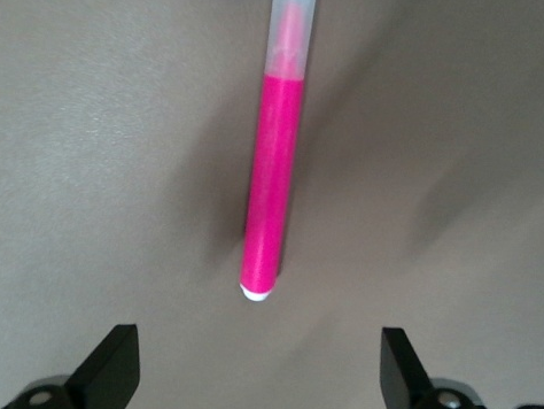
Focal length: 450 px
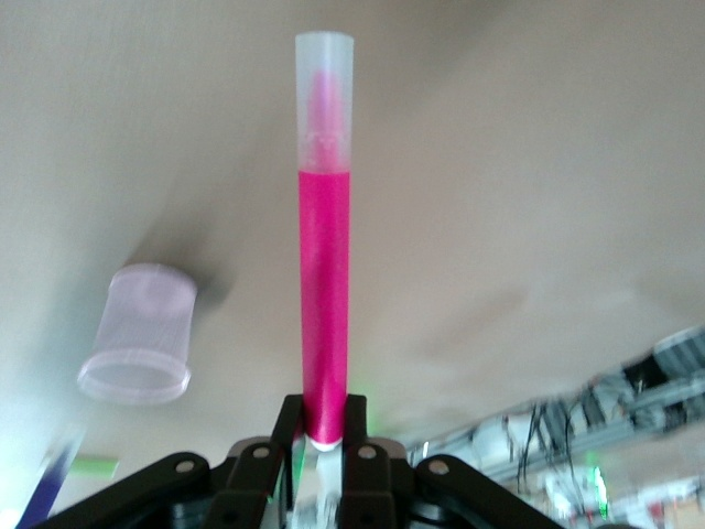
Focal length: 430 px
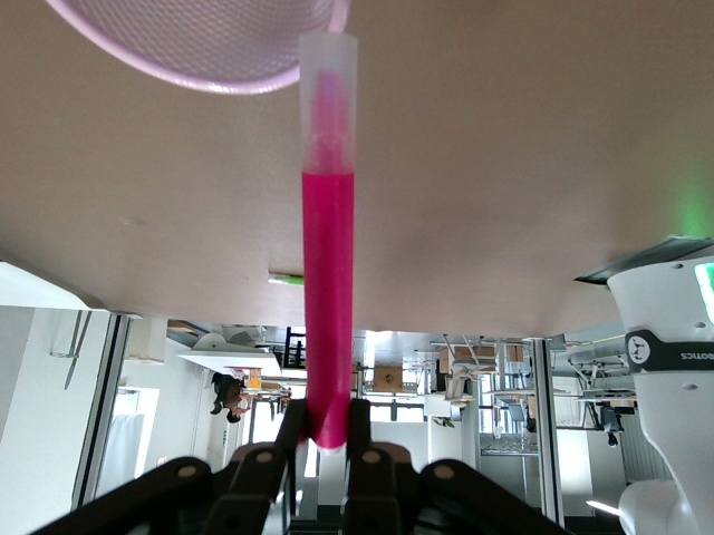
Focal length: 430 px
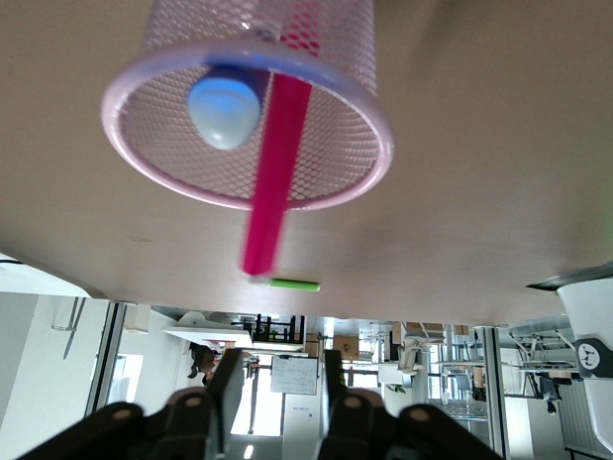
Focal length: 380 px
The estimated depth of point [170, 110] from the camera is 13 cm.
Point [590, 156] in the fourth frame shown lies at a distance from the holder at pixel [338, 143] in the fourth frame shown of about 25 cm.
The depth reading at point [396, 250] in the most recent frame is 52 cm.
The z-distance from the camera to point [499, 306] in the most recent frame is 89 cm.
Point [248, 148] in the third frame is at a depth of 37 cm.
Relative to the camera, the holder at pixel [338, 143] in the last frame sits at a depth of 14 cm.
